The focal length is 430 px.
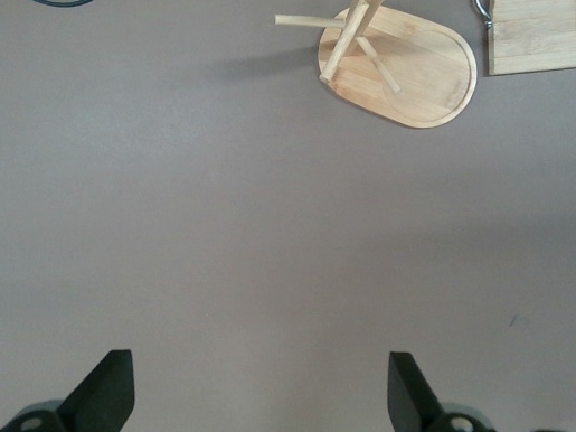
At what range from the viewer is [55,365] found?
2.242 ft

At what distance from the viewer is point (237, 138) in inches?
24.19

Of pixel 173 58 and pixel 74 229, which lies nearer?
pixel 173 58

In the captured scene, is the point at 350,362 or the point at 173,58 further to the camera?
the point at 350,362

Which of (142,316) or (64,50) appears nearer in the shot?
(64,50)

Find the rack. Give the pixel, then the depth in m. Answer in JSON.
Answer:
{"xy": [395, 57], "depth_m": 0.579}

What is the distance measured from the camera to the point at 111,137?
61.9cm

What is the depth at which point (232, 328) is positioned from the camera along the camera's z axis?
664mm

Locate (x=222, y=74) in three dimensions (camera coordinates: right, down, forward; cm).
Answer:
(-9.2, -19.7, 60.0)

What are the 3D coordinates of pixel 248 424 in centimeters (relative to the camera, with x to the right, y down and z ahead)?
(-6.3, 33.3, 69.2)

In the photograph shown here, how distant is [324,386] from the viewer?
2.218 ft

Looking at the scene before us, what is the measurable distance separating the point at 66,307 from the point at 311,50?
0.529 m

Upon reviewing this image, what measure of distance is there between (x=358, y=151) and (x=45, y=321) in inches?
21.44

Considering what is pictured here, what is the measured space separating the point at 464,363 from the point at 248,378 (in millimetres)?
334

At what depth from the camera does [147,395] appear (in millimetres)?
688

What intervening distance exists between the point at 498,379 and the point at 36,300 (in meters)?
0.723

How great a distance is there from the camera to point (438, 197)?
621 millimetres

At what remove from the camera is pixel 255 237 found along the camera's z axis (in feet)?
2.094
